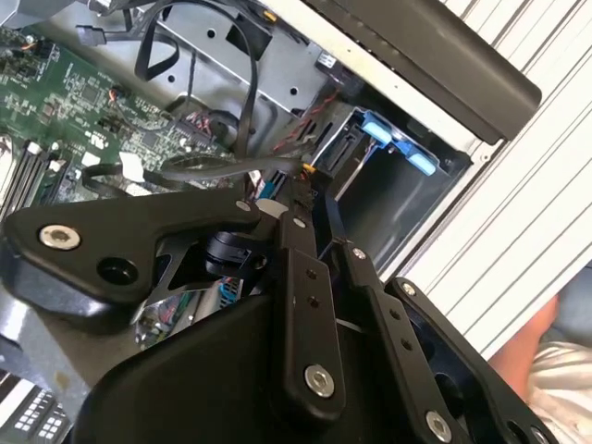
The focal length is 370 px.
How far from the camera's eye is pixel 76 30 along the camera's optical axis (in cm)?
29.2

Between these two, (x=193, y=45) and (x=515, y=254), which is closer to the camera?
(x=193, y=45)

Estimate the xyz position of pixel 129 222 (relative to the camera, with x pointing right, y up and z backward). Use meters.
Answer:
(-0.036, 0.000, -0.080)

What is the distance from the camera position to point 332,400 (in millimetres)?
62

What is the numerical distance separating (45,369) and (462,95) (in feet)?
0.62

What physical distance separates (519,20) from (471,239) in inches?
8.38

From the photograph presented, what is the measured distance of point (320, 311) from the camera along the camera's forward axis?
0.268 ft

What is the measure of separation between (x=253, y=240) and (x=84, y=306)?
54 mm

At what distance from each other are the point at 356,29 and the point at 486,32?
9.05 inches

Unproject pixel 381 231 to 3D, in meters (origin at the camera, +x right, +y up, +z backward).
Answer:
(0.059, -0.007, -0.249)

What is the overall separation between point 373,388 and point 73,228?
0.07 metres

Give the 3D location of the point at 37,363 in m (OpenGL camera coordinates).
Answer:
(-0.045, -0.025, -0.063)

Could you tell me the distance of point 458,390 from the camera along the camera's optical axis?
0.310 ft

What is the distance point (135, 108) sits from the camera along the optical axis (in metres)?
0.31

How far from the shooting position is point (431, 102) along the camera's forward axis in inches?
6.96

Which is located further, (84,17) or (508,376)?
(508,376)

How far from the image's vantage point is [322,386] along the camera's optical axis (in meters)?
0.06

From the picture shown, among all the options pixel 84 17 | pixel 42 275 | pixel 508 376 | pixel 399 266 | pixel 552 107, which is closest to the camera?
pixel 42 275

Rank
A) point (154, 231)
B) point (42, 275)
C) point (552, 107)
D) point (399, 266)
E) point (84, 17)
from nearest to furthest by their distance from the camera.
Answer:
point (42, 275), point (154, 231), point (399, 266), point (84, 17), point (552, 107)

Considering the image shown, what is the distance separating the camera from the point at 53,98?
11.98 inches

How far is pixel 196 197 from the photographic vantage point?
103 millimetres
